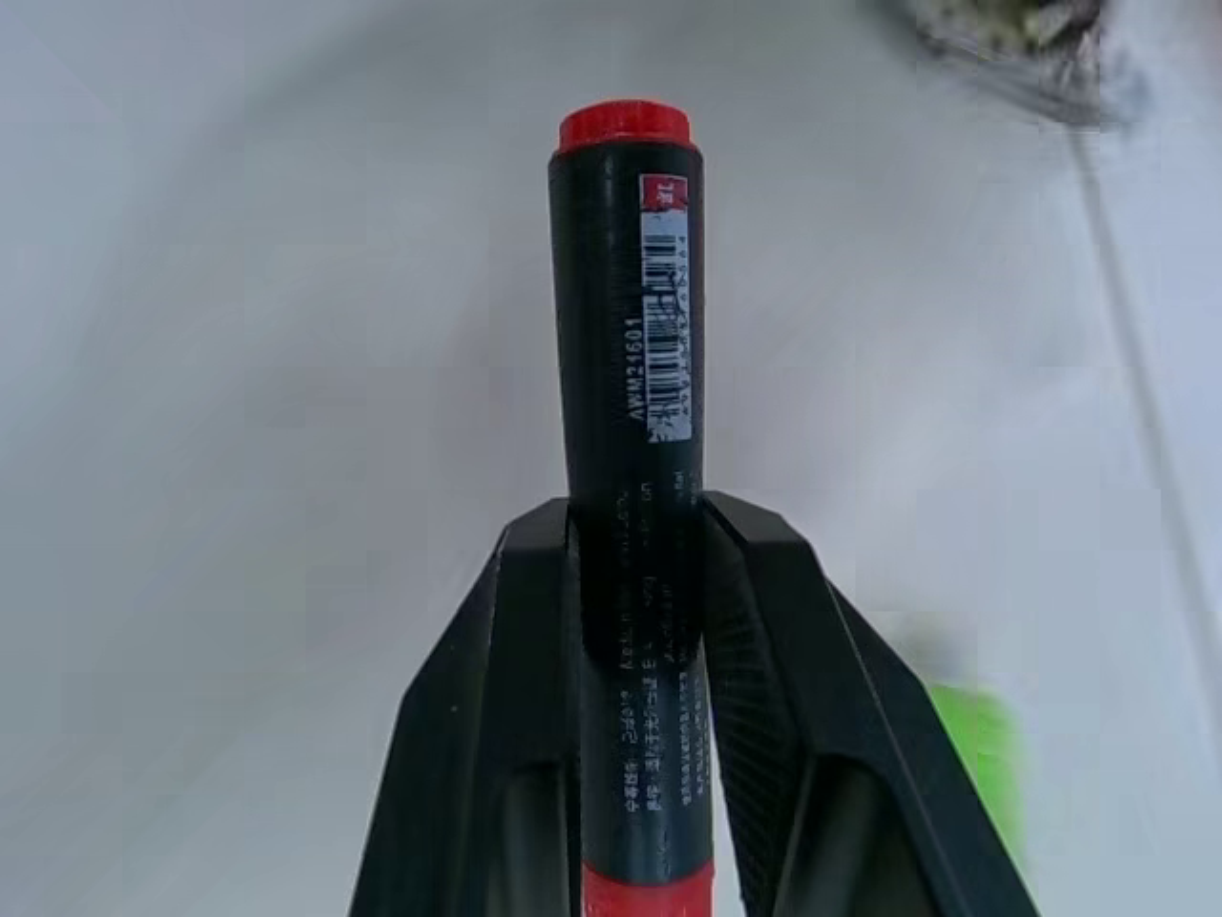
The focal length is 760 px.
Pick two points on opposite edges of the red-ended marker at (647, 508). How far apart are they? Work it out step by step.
True size ≈ 1.5 cm
Edge pixels: (572, 510), (698, 508)
Apparent size = √((698 − 572)² + (510 − 508)²) = 126 px
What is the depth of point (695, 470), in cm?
9.0
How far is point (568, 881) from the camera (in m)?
0.06
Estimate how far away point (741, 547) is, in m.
0.08
